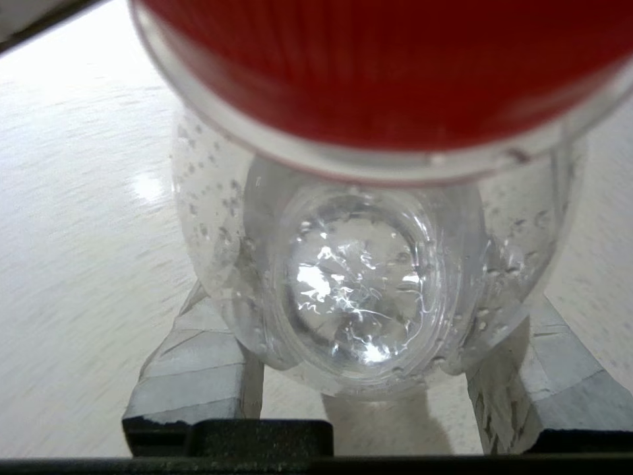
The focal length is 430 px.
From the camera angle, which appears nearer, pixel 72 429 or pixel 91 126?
pixel 72 429

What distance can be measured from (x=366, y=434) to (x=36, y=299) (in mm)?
222

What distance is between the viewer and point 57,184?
304mm

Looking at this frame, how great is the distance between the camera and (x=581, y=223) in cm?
30.3

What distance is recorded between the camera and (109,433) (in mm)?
239

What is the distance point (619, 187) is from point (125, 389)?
37.3cm

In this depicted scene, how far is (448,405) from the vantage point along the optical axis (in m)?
0.248

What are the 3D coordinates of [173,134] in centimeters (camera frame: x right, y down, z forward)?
(-10.9, -7.8, 32.3)

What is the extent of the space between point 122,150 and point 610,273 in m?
0.362

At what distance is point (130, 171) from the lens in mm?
309

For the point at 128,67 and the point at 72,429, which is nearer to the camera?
the point at 72,429

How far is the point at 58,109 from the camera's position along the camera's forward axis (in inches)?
13.03

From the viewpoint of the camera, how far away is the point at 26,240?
287mm

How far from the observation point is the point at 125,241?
0.287 metres

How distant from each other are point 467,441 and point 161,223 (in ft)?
0.779

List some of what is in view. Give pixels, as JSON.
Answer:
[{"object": "water bottle", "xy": [372, 278]}]

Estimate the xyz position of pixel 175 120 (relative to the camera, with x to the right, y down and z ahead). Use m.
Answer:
(-0.110, -0.090, 0.328)
